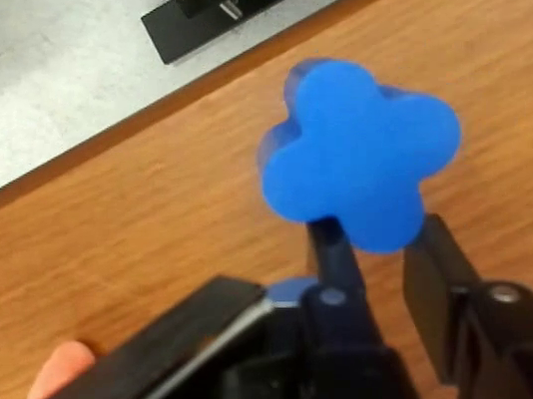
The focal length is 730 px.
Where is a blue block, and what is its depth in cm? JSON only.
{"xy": [367, 137], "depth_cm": 15.7}
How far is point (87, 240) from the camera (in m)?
0.241
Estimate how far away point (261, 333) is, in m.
0.123
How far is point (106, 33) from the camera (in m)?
1.001
